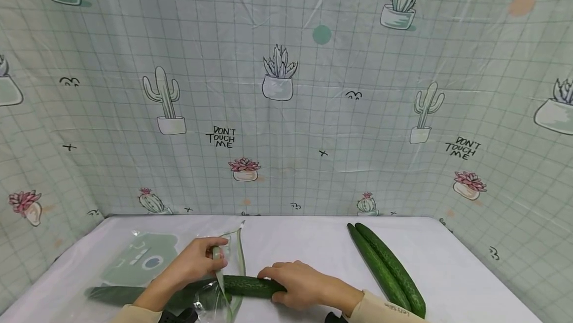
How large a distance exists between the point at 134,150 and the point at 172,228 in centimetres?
25.0

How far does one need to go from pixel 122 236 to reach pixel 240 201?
0.306m

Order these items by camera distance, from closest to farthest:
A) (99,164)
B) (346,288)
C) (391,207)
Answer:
(346,288) < (99,164) < (391,207)

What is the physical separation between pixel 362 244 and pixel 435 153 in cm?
33.0

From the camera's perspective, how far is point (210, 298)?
1.453 feet

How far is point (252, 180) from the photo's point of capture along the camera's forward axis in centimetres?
65.6

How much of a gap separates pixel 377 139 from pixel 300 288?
41.6 centimetres

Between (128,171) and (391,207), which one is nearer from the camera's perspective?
(128,171)

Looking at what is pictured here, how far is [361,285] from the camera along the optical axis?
1.733ft

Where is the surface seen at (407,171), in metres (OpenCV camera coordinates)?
(0.333, 0.029, 0.669)

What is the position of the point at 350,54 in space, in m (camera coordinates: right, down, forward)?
(0.132, -0.248, 0.500)

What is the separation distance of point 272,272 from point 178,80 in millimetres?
470

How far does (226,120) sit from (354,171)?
367 mm

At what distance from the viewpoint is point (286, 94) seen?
0.542m

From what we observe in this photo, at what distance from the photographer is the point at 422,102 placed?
0.571 metres

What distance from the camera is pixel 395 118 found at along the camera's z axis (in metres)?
0.579

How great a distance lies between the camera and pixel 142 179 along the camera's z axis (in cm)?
61.4

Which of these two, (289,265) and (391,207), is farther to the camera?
(391,207)

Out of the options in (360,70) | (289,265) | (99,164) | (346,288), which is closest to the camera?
(346,288)

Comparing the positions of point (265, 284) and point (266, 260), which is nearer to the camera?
point (265, 284)

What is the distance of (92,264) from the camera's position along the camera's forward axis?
1.694 feet

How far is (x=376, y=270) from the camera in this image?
1.805 ft

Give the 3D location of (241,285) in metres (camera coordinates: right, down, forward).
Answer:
(-0.090, 0.273, 0.481)
